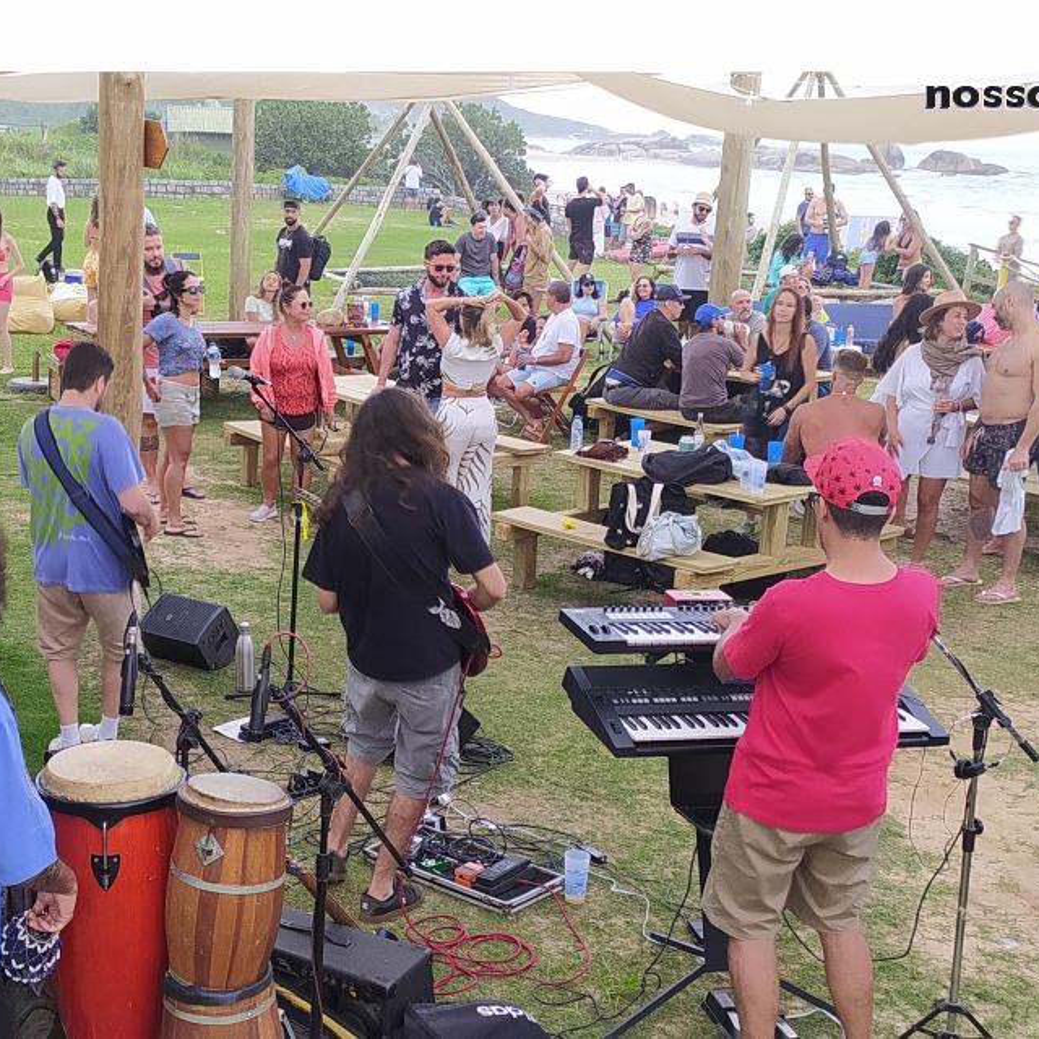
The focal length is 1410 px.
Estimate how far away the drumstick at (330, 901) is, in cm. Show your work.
Edges: (287, 858), (350, 927)
Physical size across the view ≈ 28.8 cm
Apparent size = √((350 - 287)² + (927 - 858)²) = 93 px
Distance = focal length × physical size / apparent size = 1410 × 28.8 / 93 = 436.6 cm
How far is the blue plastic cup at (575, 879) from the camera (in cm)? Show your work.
Edges: (577, 848), (576, 903)
Physical size across the view ≈ 18.9 cm
Apparent size = √((577 - 576)² + (903 - 848)²) = 55 px
Distance = focal length × physical size / apparent size = 1410 × 18.9 / 55 = 484.5 cm
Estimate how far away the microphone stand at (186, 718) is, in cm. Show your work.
Edges: (139, 652), (230, 771)
Physical size across the view ≈ 41.7 cm
Apparent size = √((230 - 139)² + (771 - 652)²) = 150 px
Distance = focal length × physical size / apparent size = 1410 × 41.7 / 150 = 392.0 cm
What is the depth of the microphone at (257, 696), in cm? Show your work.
Edges: (270, 639), (244, 740)
Physical size across the view ≈ 29.5 cm
Apparent size = √((270 - 244)² + (740 - 639)²) = 104 px
Distance = focal length × physical size / apparent size = 1410 × 29.5 / 104 = 400.0 cm
